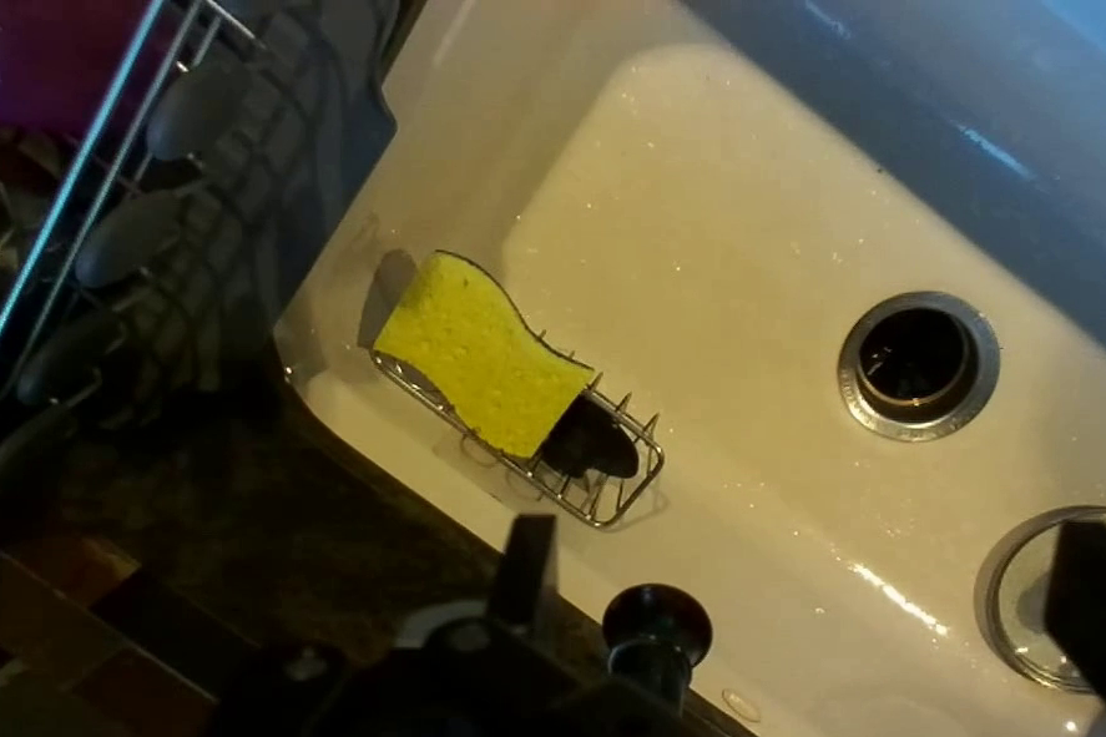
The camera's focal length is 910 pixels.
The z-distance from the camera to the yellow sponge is 20.9 in.
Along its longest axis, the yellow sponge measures 4.5 in.
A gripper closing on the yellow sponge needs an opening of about 2.6 in.
